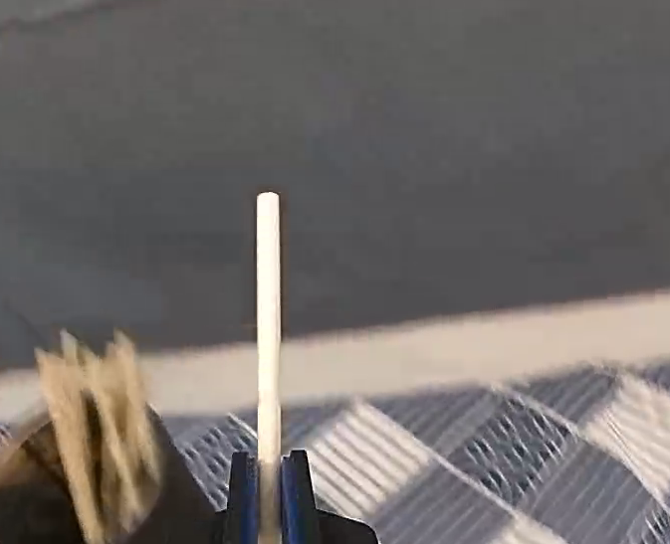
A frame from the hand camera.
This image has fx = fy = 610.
Prompt: Please tell me the depth of the surface at (428, 72) as seen from the camera.
Options: 36 centimeters | 58 centimeters | 91 centimeters | 145 centimeters
Response: 36 centimeters

Prompt: Where along the depth axis is the surface at (231, 37), counting from the camera?
Options: 16 centimeters | 35 centimeters
Response: 35 centimeters

Prompt: Which object has the greater depth, the surface at (326, 254) or the surface at (493, 135)?
Options: the surface at (493, 135) | the surface at (326, 254)
Response: the surface at (326, 254)

Prompt: Give me the difference in range between the surface at (212, 275) and the surface at (115, 465), the first being farther.
Options: 18 centimeters | 28 centimeters
Response: 18 centimeters

Prompt: What's the camera depth reading for the surface at (625, 505)?
Options: 35 centimeters | 11 centimeters | 16 centimeters | 24 centimeters
Response: 35 centimeters

